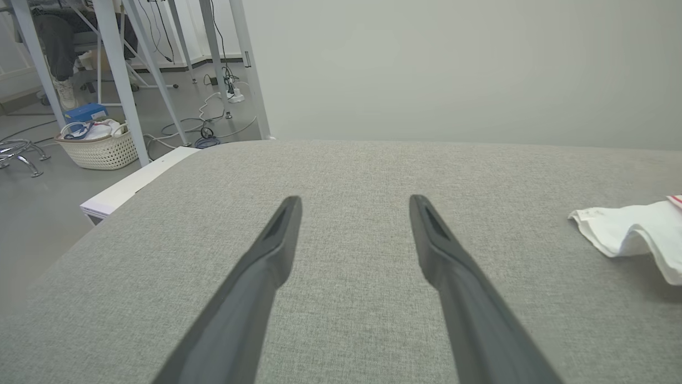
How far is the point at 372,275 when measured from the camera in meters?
0.217

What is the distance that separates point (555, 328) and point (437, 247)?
6.52 inches

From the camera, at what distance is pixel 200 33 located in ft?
8.575

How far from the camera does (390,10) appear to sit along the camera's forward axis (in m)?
0.512

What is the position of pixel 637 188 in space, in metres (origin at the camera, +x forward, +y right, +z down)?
(0.282, 0.329, -0.003)

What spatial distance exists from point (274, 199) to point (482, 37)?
51.4 cm

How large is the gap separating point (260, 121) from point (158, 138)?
0.969 metres

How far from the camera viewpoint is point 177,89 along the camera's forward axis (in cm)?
216.6

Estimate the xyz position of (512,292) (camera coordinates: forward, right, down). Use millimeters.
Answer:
(197, 126, 74)

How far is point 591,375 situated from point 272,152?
0.402 metres

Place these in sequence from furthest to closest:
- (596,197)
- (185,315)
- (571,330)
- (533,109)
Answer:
(533,109), (596,197), (185,315), (571,330)

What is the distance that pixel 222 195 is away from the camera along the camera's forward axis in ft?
1.051

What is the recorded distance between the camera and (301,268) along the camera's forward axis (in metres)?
0.227

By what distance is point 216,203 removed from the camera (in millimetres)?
309

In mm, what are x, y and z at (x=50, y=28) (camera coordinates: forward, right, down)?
(1600, -1855, -1042)

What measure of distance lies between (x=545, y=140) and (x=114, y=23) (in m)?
1.235

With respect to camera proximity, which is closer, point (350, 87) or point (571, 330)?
point (571, 330)

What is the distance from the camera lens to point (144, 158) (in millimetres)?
1004

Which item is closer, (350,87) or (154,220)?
(154,220)

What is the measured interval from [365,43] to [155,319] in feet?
1.877

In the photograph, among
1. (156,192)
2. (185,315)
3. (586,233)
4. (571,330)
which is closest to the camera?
(571,330)

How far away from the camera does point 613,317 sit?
17.6 cm

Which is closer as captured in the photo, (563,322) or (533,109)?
(563,322)
